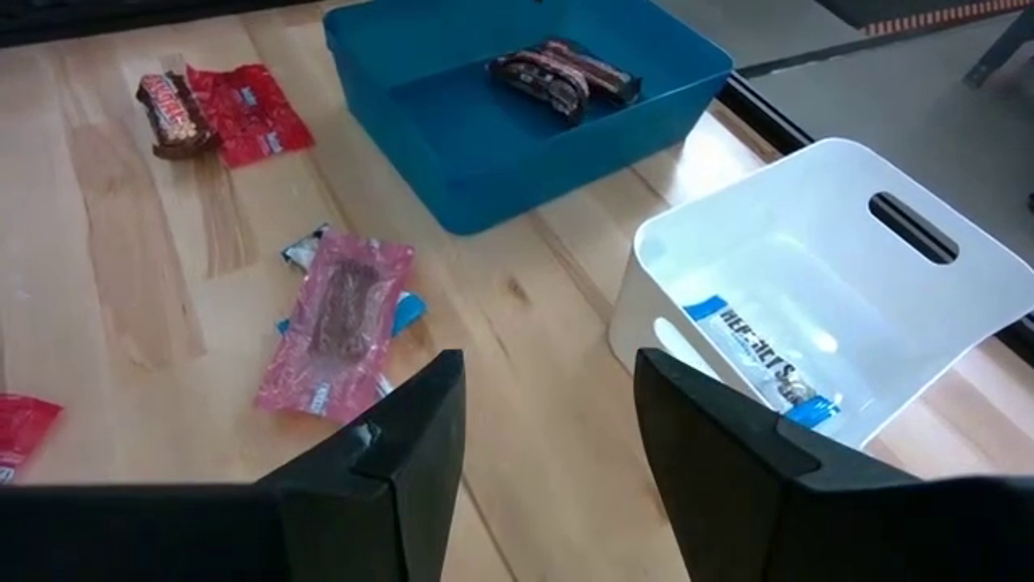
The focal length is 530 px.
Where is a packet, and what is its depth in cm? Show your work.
Position in the image: (332, 350)
Endpoints: (292, 316), (387, 340)
Apparent span = sqrt((387 - 292)^2 + (340 - 316)^2) = 98 px
Physical span: about 5.2 cm
Distance from the camera = focal length * physical span / apparent span = 530 * 5.2 / 98 = 28.1 cm
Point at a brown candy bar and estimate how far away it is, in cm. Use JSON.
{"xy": [184, 131], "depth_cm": 34.9}
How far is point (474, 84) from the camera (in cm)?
44.3
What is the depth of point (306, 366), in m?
0.264
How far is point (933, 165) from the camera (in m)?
1.873
